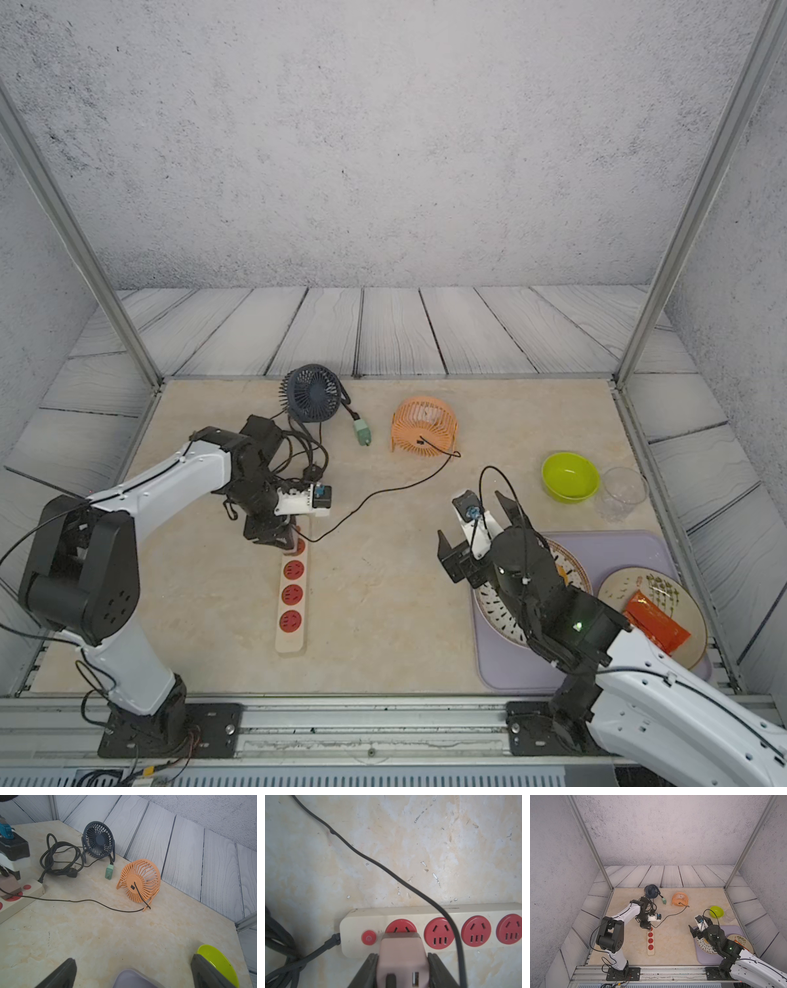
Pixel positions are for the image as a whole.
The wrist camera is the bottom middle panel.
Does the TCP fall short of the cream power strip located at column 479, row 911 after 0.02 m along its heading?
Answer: yes
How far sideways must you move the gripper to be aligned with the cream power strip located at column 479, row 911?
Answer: Looks like 9.1 cm right.
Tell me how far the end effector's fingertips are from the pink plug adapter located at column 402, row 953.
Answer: Distance is 1.4 cm.
